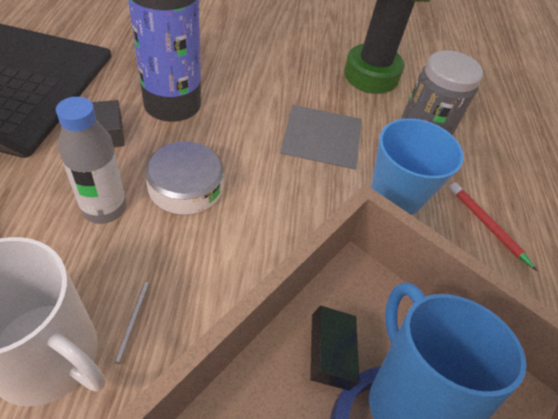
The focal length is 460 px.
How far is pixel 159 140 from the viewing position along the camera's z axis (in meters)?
0.56

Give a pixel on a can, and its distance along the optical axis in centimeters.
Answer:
[185,177], 48.1 centimeters

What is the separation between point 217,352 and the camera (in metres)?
0.34

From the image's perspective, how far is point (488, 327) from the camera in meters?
0.33

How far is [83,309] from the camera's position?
13.98 inches

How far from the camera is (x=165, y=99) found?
1.815 feet

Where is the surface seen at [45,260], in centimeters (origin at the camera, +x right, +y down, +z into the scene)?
(-17.9, 3.9, 34.2)

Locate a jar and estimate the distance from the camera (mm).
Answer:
(445,90), 539 mm

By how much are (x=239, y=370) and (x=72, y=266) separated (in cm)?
19.3

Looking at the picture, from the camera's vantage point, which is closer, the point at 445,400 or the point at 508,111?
the point at 445,400

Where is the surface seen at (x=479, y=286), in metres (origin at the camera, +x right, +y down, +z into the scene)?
(0.176, 0.068, 0.408)

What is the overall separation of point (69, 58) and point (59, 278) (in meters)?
0.39

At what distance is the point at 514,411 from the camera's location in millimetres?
404

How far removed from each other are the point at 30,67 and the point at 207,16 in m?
0.29

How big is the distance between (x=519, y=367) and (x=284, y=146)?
1.189ft

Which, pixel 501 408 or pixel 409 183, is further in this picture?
pixel 409 183

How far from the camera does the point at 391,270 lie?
476 millimetres

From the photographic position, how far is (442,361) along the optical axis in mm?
373
